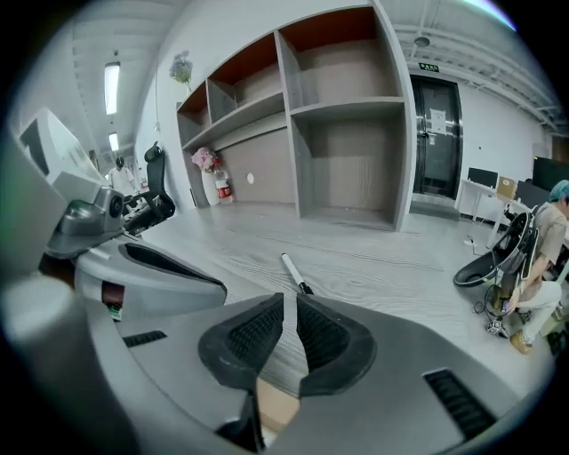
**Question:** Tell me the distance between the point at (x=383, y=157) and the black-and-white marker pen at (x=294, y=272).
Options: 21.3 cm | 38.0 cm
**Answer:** 38.0 cm

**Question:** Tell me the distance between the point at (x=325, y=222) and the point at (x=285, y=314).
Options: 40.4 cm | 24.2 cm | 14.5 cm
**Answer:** 24.2 cm

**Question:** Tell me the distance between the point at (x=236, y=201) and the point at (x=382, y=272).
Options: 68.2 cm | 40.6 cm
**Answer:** 68.2 cm

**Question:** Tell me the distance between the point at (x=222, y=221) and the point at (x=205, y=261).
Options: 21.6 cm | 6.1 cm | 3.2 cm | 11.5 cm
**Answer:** 21.6 cm

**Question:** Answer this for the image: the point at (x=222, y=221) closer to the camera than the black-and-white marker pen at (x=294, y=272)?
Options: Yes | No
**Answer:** No

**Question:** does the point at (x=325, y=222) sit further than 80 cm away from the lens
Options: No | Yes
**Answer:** No

